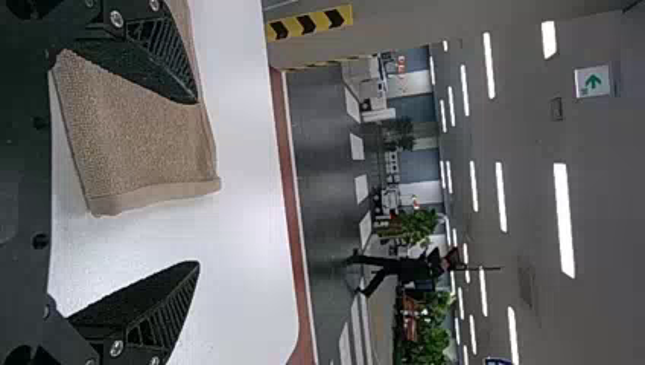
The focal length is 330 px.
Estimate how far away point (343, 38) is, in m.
2.382
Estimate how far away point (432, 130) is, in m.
9.547
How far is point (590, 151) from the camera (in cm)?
299.9
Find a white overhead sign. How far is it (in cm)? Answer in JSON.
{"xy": [606, 72], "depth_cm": 254.0}
